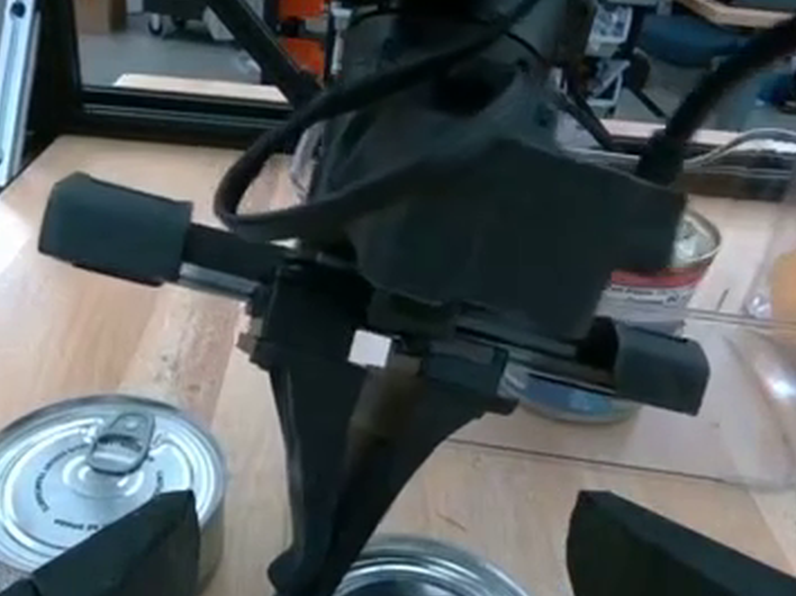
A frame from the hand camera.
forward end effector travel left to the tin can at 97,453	133 millimeters
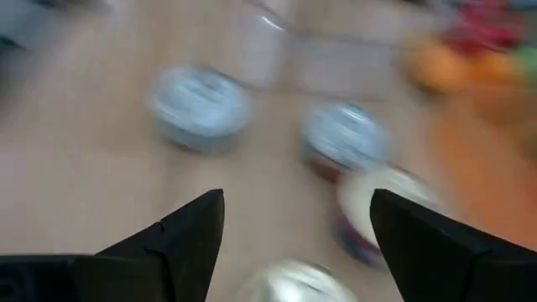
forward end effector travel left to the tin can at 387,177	115 millimeters
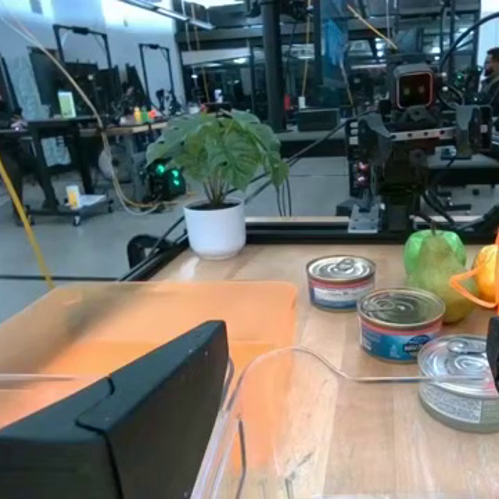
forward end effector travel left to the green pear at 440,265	343 millimeters
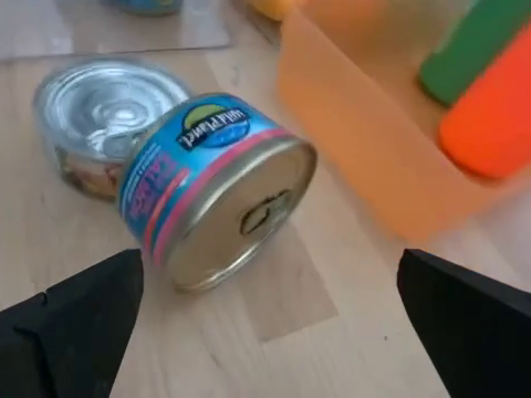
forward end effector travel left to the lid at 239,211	33 millimeters
